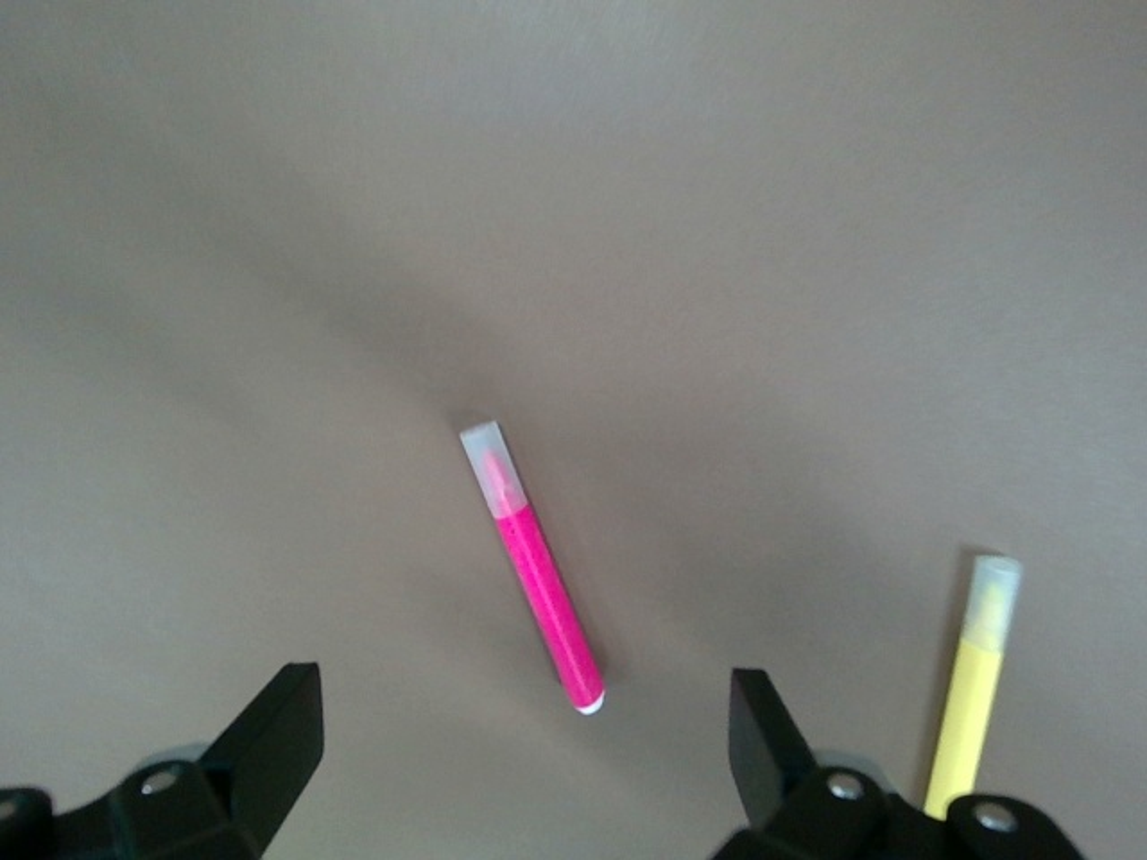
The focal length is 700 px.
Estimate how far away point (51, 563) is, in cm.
30.4
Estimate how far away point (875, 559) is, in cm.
26.7
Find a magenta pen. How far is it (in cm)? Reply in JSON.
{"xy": [533, 568], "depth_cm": 26.7}
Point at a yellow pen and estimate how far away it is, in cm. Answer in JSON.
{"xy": [968, 699], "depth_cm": 27.3}
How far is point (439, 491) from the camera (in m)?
0.276
